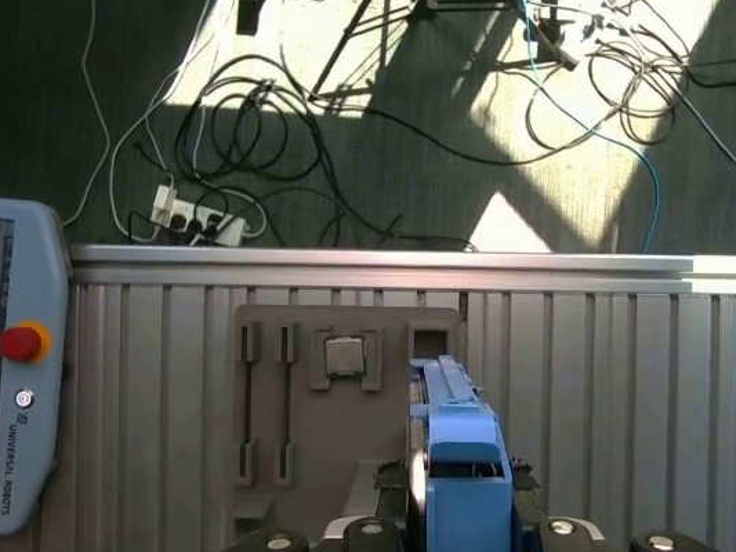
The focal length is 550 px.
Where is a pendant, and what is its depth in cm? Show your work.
Pixel: (17, 366)
Opposite edges: (23, 200), (23, 526)
Size in pixels = 526 - 200 = 326 px
Actual size ≈ 28.7 cm
Distance from the camera = focal length · actual size / size in pixels = 550 · 28.7 / 326 = 48.4 cm
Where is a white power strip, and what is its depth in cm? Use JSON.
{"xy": [196, 221], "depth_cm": 132.0}
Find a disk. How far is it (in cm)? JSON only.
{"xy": [460, 461], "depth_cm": 13.4}
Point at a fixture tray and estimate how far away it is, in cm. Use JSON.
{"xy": [307, 331], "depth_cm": 49.9}
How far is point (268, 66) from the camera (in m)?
1.350
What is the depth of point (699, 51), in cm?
134.4
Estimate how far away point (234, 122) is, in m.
1.350
